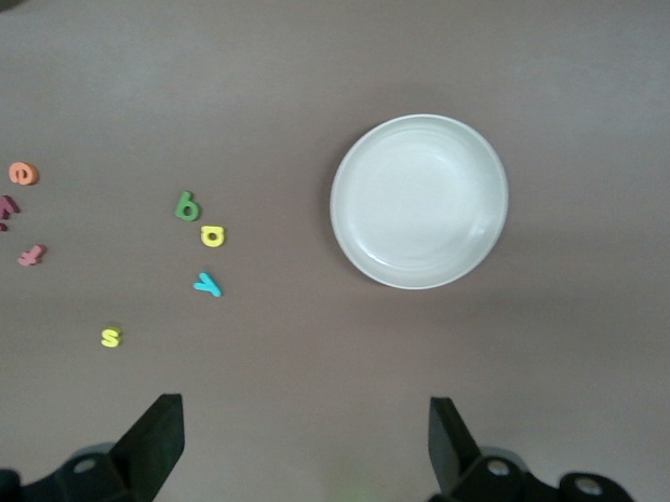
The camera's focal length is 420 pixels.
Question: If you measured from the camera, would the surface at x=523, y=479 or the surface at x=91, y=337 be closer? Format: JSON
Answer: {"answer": "surface at x=523, y=479"}

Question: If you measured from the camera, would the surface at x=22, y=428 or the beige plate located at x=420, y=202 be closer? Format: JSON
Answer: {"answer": "beige plate located at x=420, y=202"}

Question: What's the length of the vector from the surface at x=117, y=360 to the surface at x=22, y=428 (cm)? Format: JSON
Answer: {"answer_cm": 17.8}

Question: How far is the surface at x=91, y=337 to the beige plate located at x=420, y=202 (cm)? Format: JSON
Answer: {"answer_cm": 45.1}

